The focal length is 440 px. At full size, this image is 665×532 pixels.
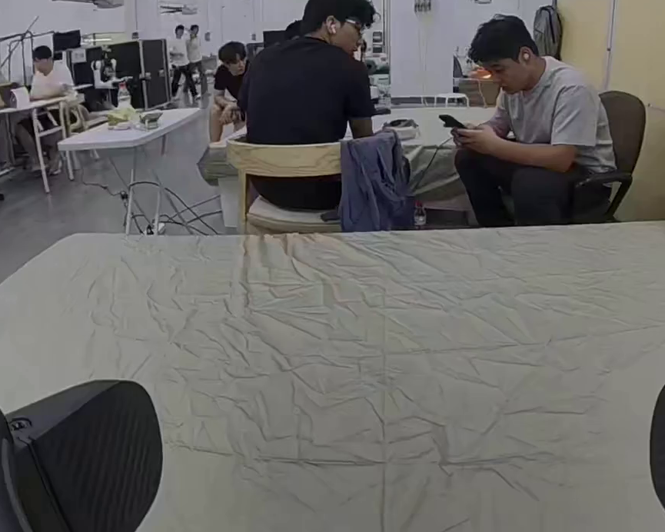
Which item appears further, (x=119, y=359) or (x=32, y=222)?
(x=32, y=222)

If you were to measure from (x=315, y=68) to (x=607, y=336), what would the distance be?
1047 mm

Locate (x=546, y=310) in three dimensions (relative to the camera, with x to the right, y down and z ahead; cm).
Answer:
(41.8, 10.2, 80.1)

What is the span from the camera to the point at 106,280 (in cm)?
102.8

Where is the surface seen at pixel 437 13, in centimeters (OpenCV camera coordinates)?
(148.6, -370.8, 554.3)

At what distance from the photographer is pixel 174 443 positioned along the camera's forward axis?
23.95 inches

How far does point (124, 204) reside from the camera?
117.80 inches

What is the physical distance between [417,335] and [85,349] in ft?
2.113

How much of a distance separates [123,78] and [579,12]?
19.941 ft

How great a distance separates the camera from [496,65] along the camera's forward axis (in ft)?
4.142

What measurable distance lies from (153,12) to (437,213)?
7124mm

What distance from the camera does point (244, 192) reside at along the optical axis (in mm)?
1519

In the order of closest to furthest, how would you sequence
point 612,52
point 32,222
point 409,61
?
point 612,52, point 32,222, point 409,61

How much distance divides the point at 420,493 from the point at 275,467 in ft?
0.633

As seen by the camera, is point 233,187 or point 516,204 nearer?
point 516,204

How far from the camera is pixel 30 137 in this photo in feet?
11.572

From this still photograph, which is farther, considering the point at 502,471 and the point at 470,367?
the point at 470,367

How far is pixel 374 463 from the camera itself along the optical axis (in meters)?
0.564

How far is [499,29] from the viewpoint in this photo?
1.204 meters

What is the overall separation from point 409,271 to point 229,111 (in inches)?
112.91

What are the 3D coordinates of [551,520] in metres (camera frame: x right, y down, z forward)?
(0.241, 0.325, 0.435)

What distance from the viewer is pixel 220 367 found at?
29.74 inches

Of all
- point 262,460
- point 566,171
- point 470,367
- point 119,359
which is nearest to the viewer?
point 262,460
